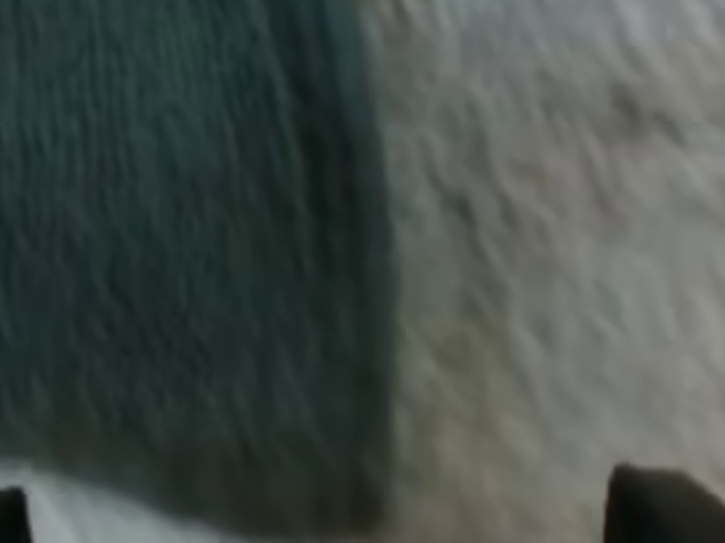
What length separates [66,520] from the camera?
0.152 metres

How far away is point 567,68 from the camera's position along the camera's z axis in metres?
0.132

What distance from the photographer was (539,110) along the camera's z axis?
0.437 feet

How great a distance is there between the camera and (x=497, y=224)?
0.136m

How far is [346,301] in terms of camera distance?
14.1cm

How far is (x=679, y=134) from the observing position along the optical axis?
13.1 cm

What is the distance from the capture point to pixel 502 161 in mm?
135
